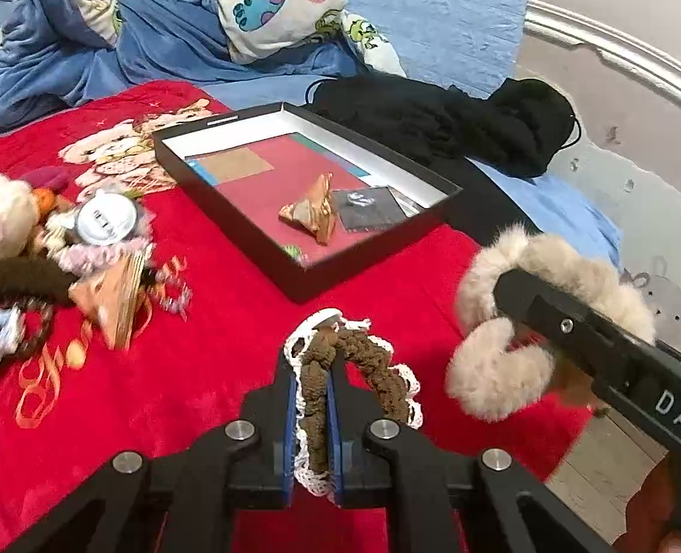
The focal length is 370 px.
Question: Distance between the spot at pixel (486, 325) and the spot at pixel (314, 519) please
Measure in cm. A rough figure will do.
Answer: 13

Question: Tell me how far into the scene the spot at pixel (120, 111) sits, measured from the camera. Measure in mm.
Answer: 551

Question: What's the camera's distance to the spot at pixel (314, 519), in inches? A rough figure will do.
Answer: 6

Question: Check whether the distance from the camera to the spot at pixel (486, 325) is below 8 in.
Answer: Yep

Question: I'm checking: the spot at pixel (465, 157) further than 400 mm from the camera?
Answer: Yep

